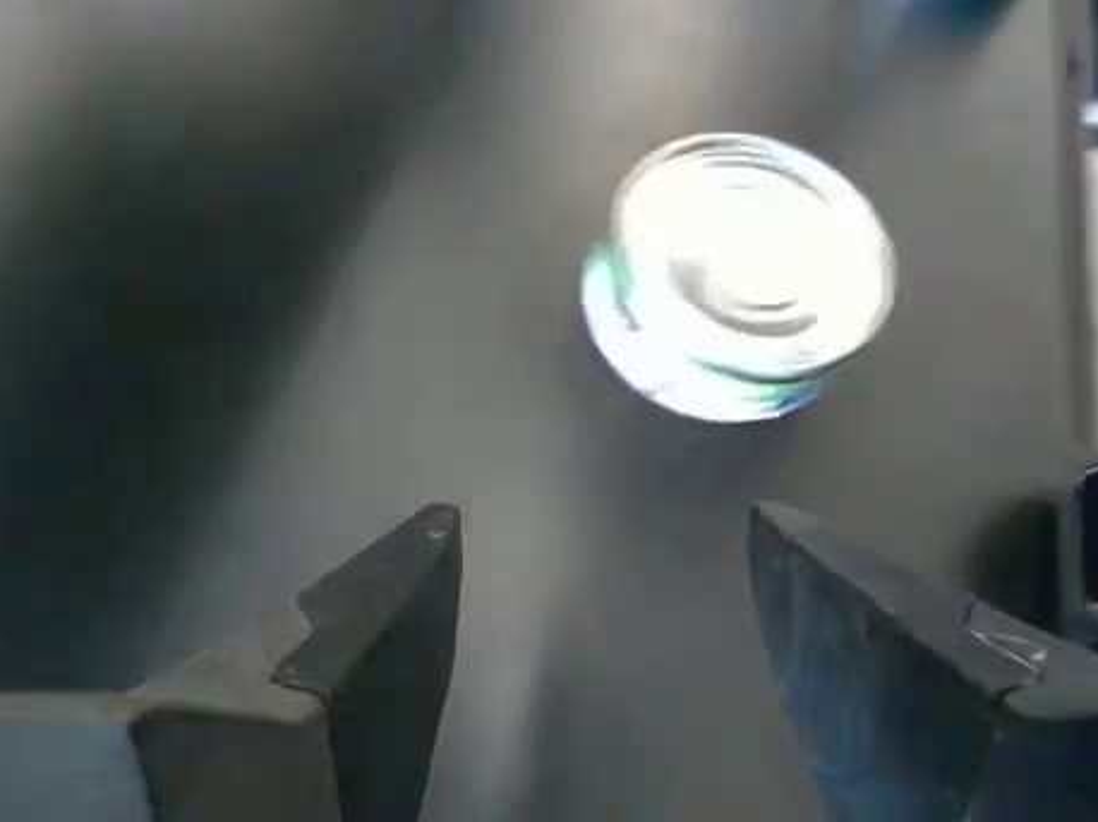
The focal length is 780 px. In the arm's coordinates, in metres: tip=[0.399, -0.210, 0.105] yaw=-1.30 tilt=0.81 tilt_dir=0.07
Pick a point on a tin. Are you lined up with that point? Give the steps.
Tin: pixel (744, 272)
Where the gripper would land if lowered vertically: (494, 637)
Gap right in the image ≈ 0.058 m
Gap up in the image ≈ 0.090 m
Image right, in the arm's axes = (cos(yaw), sin(yaw)) = (cos(-1.30), sin(-1.30)) = (0.267, -0.964)
Image up, in the arm's axes = (-sin(yaw), cos(yaw)) = (0.964, 0.267)
Move = gap right × image right + gap up × image up = 0.058 × (0.267, -0.964) + 0.090 × (0.964, 0.267) = (0.102, -0.032) m
Goal = tip + move = (0.399, -0.210) + (0.102, -0.032) = (0.501, -0.242) m
Length of the move = √(0.102² + (-0.032)²) = 0.107 m
Lined up (within 0.02 m)? 0.107 ≥ 0.02, so no
